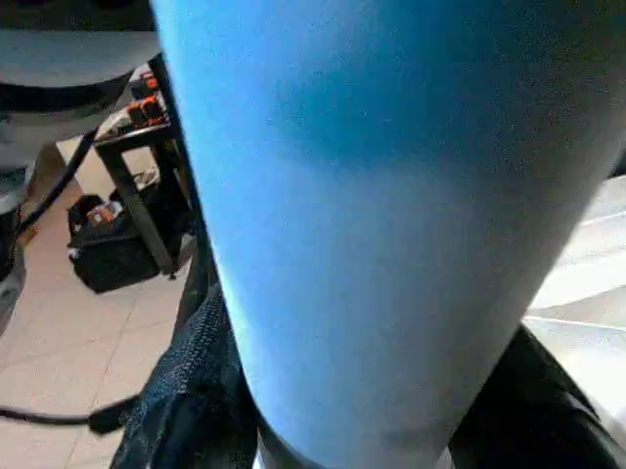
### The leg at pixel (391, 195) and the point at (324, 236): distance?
about 0.8 cm

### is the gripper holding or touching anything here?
I can't tell, since no gripper fingers are clearly visible and a large pale surface blocks most of the view.

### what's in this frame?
A smooth white and blue tapered surface fills the middle of the view, with black material around its lower end and a tiled floor, a dark metal stand and a black bag or case in the background on the left.

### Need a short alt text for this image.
Close-up of a pale, blue-tinted cylindrical part in front of a workshop-like room with a tiled floor.

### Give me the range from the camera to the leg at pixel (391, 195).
about 3.8 cm

